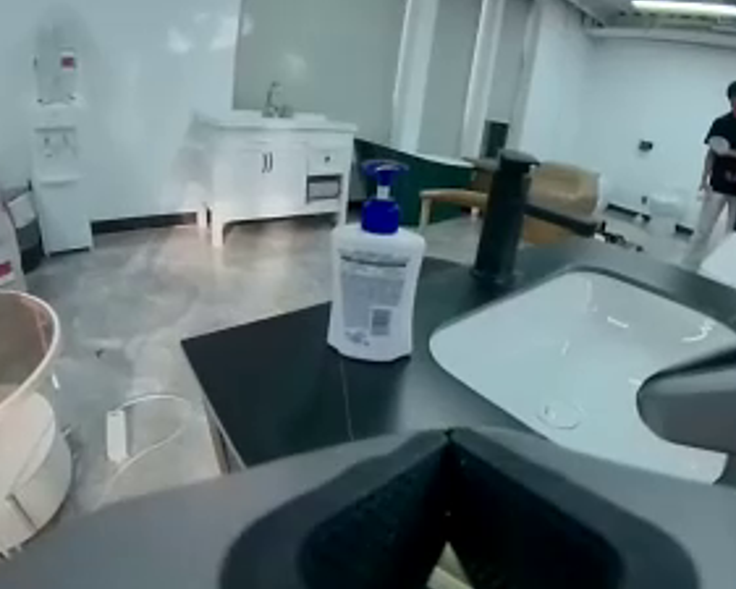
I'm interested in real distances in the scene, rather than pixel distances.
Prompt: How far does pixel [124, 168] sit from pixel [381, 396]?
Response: ~2.67 m.

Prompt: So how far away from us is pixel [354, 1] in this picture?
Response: ~2.62 m.

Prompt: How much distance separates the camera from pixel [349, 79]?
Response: ~2.92 m.

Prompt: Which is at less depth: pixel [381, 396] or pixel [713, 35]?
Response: Pixel [381, 396].

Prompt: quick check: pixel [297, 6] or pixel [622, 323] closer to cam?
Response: Pixel [622, 323].

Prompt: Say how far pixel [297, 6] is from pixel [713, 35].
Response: ~4.26 m.

